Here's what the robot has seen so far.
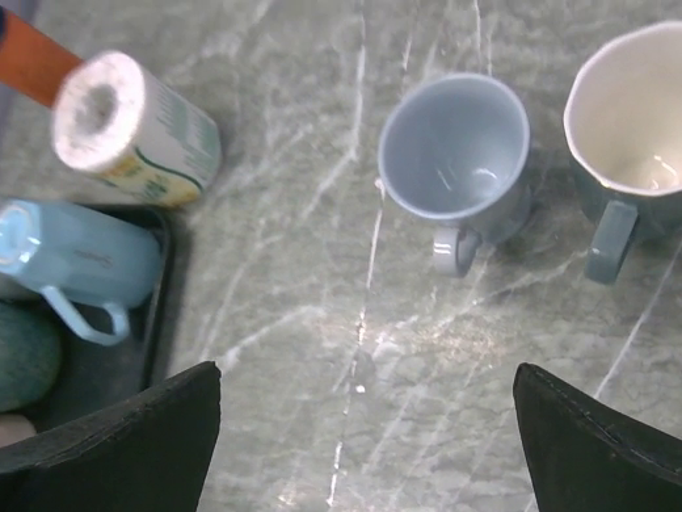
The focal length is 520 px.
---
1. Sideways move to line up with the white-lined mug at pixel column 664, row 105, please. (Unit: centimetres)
15.6 centimetres right
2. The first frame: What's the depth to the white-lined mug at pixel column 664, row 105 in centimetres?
27.9 centimetres
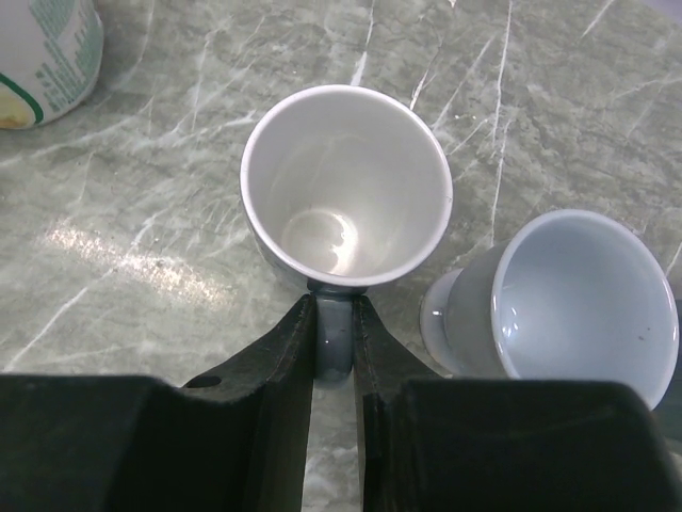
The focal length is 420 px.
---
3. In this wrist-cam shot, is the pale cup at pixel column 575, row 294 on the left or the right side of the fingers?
Right
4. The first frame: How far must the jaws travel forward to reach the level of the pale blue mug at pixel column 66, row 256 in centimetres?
20.5 centimetres
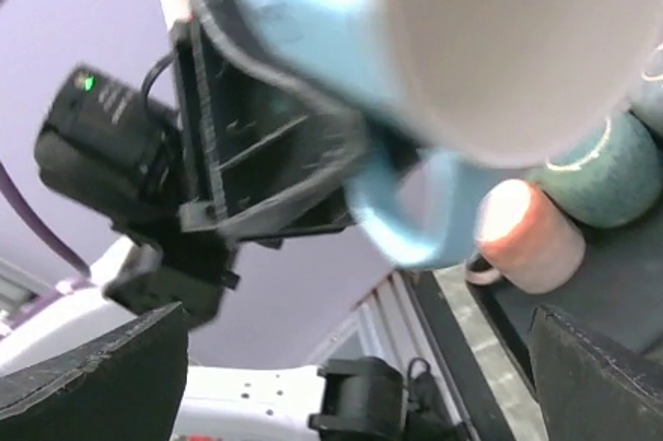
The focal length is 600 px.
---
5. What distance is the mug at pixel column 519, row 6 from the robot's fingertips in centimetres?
8.0 centimetres
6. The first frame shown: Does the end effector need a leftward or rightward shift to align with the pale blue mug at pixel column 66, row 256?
Left
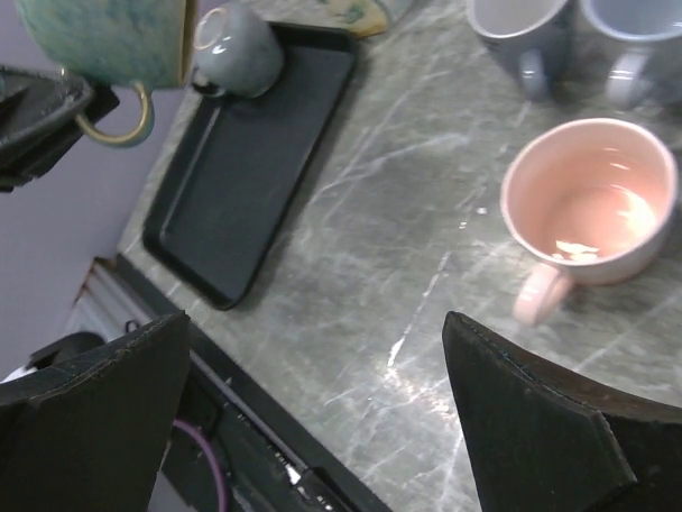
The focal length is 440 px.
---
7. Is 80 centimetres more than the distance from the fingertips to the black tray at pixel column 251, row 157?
Yes
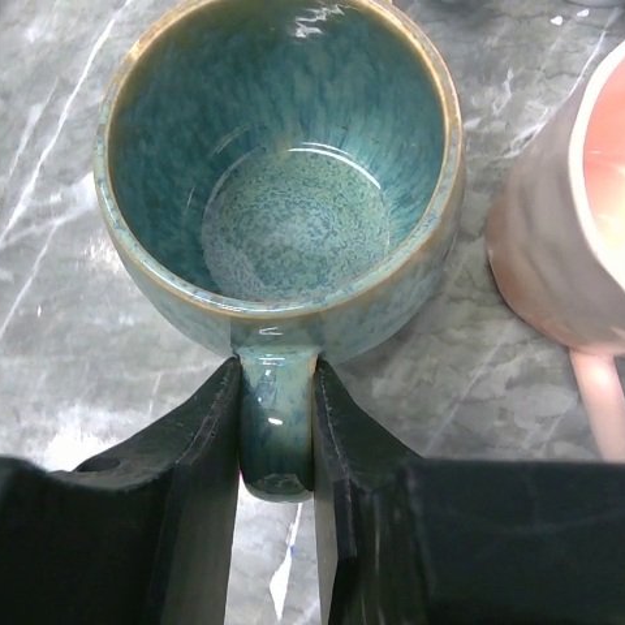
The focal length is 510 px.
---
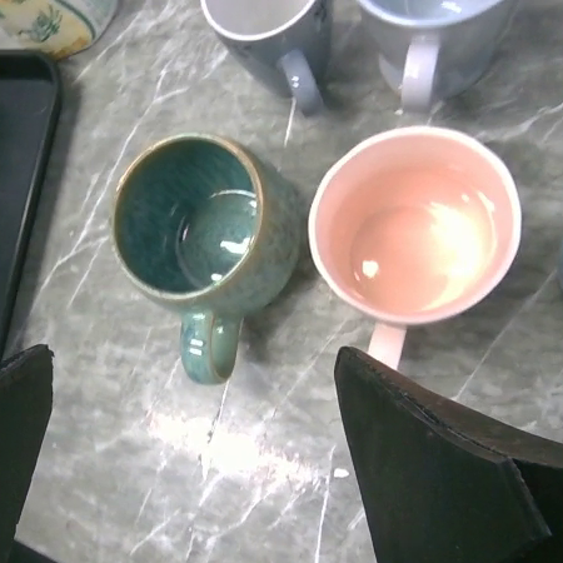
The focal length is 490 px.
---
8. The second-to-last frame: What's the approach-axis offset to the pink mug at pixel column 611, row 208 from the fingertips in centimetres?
7.7 centimetres
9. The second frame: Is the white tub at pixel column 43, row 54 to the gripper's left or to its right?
Left
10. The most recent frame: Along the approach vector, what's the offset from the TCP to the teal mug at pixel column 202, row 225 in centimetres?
17.1 centimetres
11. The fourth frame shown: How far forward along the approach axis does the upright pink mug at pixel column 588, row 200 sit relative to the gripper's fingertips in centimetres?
16.5 centimetres
